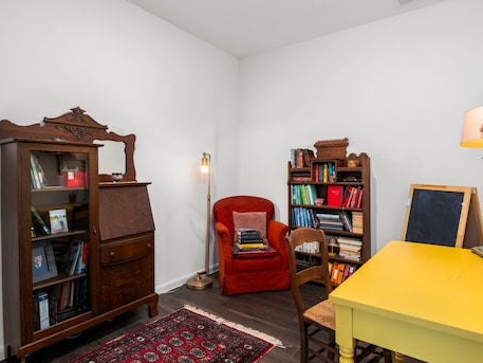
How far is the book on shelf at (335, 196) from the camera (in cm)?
339.5
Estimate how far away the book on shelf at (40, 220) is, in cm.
214.5
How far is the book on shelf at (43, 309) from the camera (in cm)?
210.9
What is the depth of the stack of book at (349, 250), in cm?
327.1
